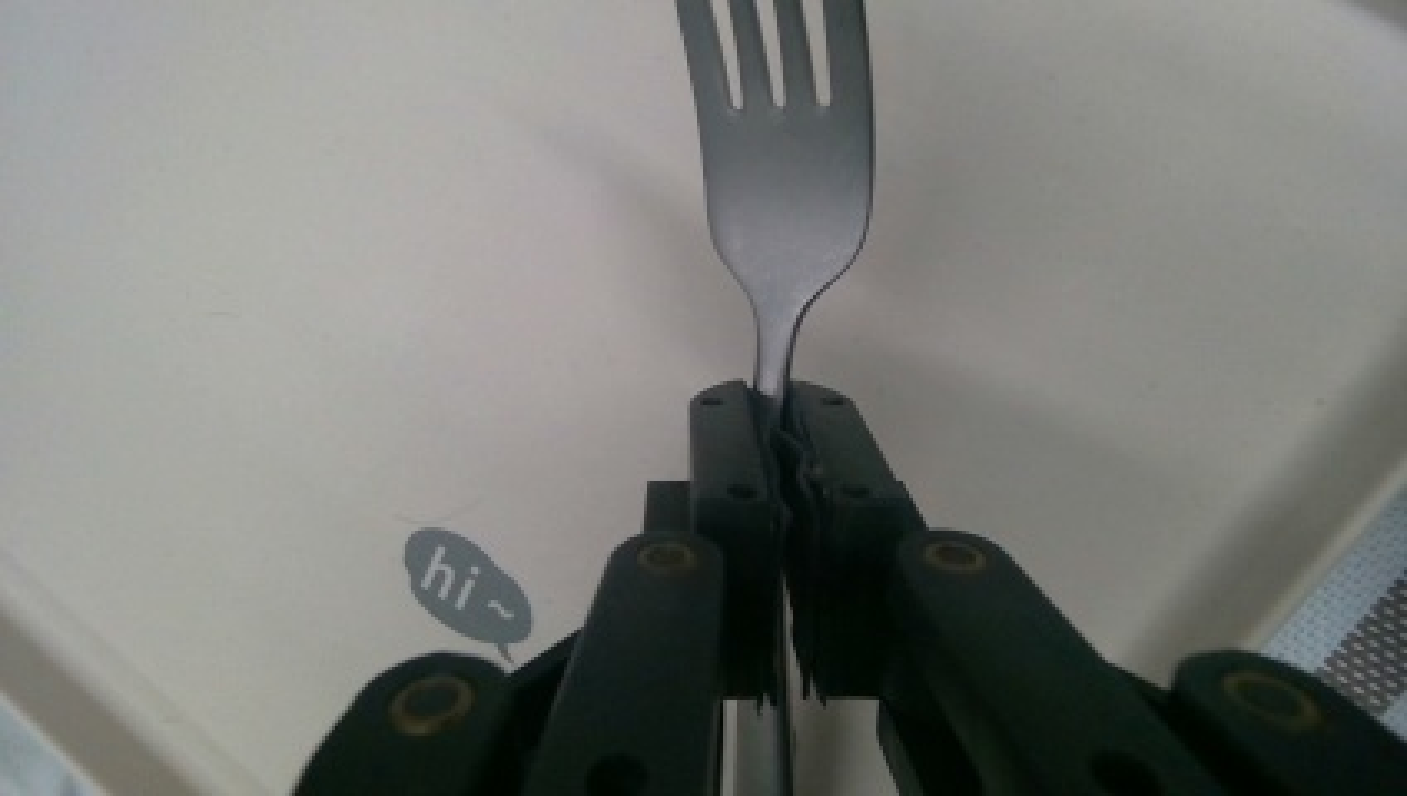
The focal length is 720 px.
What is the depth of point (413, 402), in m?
0.155
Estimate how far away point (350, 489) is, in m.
0.158
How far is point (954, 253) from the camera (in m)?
0.131
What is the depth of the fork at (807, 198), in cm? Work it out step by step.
True size: about 2.1 cm
Endpoints: (707, 213), (872, 189)
Size in pixels = sqrt((872 - 707)^2 + (213 - 189)^2) = 167 px
Distance = focal length * true size / size in pixels = 720 * 2.1 / 167 = 9.1 cm
